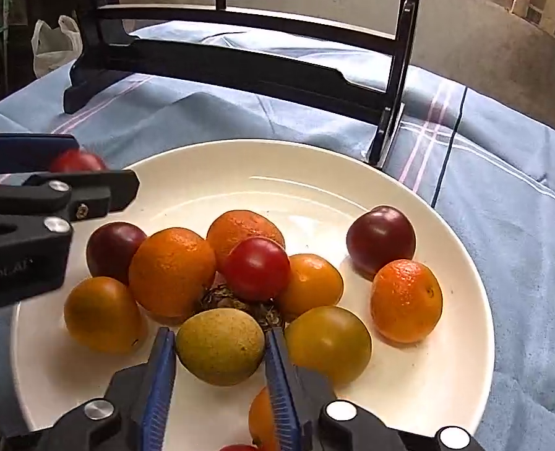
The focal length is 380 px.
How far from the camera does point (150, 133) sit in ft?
1.089

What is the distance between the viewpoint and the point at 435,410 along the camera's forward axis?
6.18 inches

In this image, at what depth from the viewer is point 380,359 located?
0.189 meters

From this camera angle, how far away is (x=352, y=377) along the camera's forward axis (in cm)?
16.0

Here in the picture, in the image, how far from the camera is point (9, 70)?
1290mm

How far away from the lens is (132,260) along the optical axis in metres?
0.181

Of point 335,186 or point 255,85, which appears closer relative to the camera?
point 335,186

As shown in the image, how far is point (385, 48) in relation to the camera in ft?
0.909

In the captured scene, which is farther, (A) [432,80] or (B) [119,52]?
(A) [432,80]

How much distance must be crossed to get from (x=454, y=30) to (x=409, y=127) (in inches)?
25.07

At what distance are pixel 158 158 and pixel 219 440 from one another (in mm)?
187

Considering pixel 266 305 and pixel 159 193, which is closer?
pixel 266 305

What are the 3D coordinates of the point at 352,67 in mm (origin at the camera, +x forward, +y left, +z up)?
(459, -102, 204)

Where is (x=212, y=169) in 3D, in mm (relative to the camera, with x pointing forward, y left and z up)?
(268, 46, 40)

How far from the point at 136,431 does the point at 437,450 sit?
6.3 centimetres

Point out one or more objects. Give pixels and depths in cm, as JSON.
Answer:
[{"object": "plate", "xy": [435, 242], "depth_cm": 22.4}, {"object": "yellow-green fruit", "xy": [219, 346], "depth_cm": 10.8}]

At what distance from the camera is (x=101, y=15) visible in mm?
357
